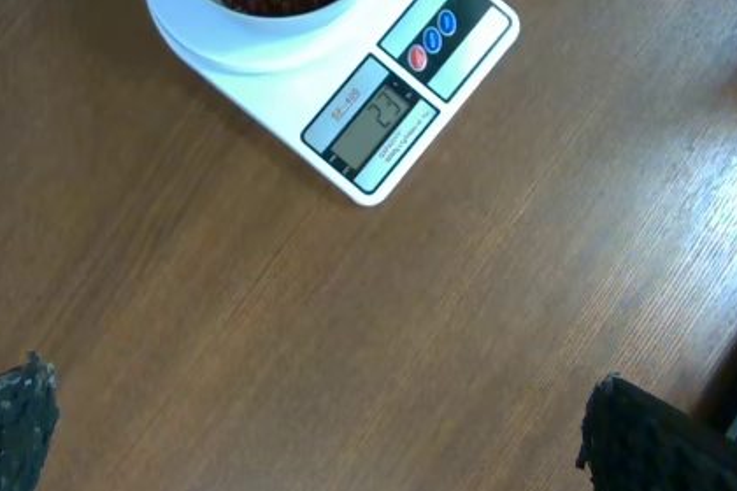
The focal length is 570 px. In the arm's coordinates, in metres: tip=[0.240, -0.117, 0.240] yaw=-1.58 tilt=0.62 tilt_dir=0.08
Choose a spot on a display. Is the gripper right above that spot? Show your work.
Display: pixel (385, 111)
Where the gripper would land: (354, 325)
Offset right in the picture ≈ 0.020 m
Offset up in the picture ≈ 0.127 m
Picture right, in the arm's axes = (cos(yaw), sin(yaw)) = (cos(-1.58), sin(-1.58)) = (-0.009, -1.000)
Picture up, in the arm's axes = (-sin(yaw), cos(yaw)) = (1.000, -0.009)
Move = offset right × picture right + offset up × picture up = 0.020 × (-0.009, -1.000) + 0.127 × (1.000, -0.009) = (0.127, -0.021) m
Goal = tip + move = (0.240, -0.117) + (0.127, -0.021) = (0.367, -0.138) m
Distance to move = √(0.127² + (-0.021)²) = 0.129 m
Lined up (within 0.02 m)? 0.129 ≥ 0.02, so no
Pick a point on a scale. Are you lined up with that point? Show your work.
Scale: pixel (357, 86)
Where the gripper would land: (354, 325)
Offset right in the picture ≈ 0.003 m
Offset up in the picture ≈ 0.141 m
Picture right, in the arm's axes = (cos(yaw), sin(yaw)) = (cos(-1.58), sin(-1.58)) = (-0.009, -1.000)
Picture up, in the arm's axes = (-sin(yaw), cos(yaw)) = (1.000, -0.009)
Move = offset right × picture right + offset up × picture up = 0.003 × (-0.009, -1.000) + 0.141 × (1.000, -0.009) = (0.141, -0.004) m
Goal = tip + move = (0.240, -0.117) + (0.141, -0.004) = (0.381, -0.121) m
Distance to move = √(0.141² + (-0.004)²) = 0.141 m
Lined up (within 0.02 m)? 0.141 ≥ 0.02, so no
